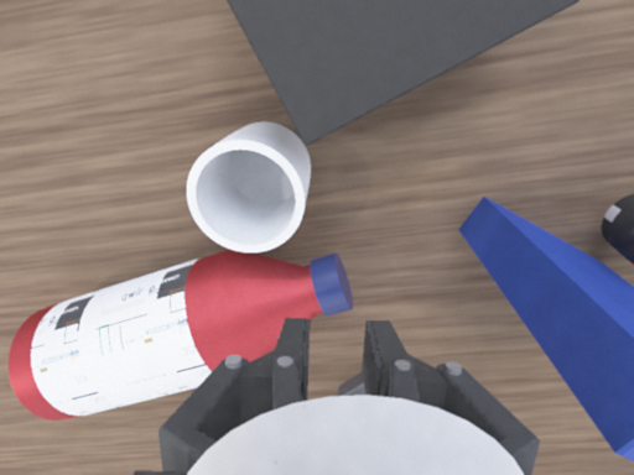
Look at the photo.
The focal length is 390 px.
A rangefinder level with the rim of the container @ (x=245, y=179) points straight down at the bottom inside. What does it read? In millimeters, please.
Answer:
50
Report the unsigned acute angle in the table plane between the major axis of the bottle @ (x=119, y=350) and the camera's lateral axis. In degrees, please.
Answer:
20
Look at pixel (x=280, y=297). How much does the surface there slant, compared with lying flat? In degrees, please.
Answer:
43
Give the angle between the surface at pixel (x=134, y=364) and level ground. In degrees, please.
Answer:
11
